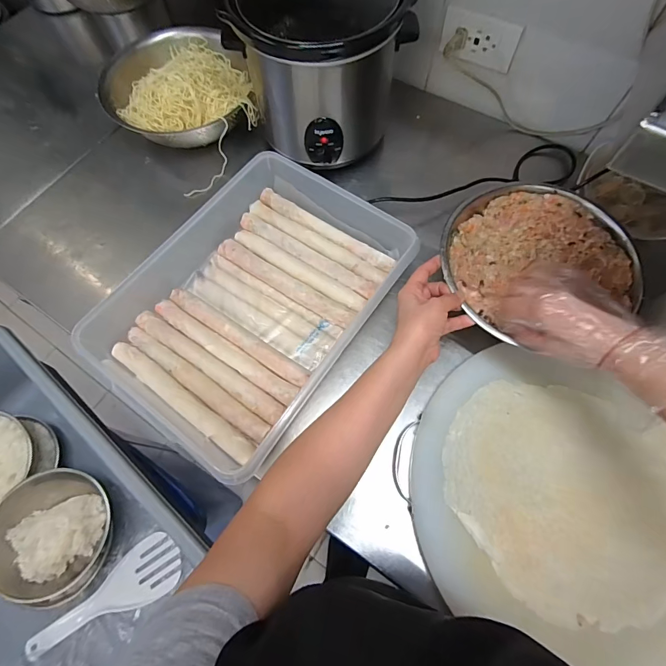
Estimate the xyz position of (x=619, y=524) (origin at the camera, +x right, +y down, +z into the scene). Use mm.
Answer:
(309, 205, 429)

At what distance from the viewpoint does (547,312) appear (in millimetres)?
366

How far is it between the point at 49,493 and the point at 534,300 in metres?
0.766

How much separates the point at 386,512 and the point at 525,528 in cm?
14.9

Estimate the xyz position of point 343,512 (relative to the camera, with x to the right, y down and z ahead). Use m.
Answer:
(0.012, 0.203, 0.448)

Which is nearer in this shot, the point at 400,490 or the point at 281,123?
the point at 400,490

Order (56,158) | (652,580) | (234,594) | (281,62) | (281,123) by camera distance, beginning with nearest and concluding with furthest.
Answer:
(234,594) → (652,580) → (281,62) → (281,123) → (56,158)

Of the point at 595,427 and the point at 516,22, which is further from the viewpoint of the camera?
the point at 516,22

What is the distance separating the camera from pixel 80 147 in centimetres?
69.1

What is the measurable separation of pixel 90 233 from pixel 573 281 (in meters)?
0.670

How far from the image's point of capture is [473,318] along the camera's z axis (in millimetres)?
439

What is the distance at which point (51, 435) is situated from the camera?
689 millimetres

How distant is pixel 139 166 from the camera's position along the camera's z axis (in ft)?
2.048

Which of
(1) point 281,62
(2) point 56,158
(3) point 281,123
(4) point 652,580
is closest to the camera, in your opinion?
(4) point 652,580

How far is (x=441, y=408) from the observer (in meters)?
0.477

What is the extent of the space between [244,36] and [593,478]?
671 mm

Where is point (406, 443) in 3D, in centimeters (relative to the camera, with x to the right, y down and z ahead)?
(9.2, 13.6, 48.6)

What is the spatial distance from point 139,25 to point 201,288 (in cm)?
59.8

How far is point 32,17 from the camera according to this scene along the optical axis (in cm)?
79.7

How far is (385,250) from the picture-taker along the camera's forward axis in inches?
20.25

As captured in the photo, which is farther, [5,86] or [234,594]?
[5,86]

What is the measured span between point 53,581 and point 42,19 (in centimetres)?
113.8

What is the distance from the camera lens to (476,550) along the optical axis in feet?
1.371
